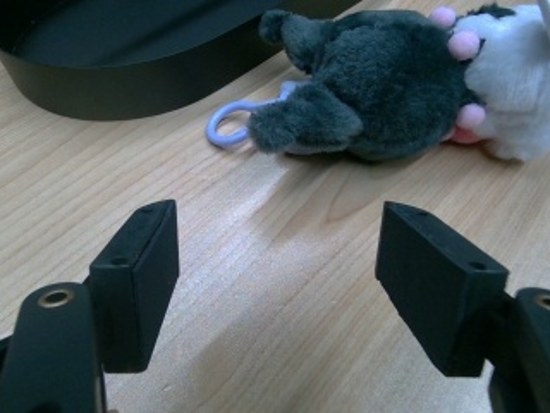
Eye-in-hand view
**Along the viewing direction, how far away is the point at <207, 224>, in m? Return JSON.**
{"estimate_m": 0.149}

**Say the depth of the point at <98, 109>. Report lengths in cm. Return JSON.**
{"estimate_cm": 17.7}

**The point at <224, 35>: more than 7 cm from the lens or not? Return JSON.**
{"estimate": true}

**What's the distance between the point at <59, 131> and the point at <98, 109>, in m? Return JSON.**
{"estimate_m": 0.024}

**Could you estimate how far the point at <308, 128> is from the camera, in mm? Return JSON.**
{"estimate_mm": 135}

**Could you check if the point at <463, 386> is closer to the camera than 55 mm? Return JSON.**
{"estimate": false}

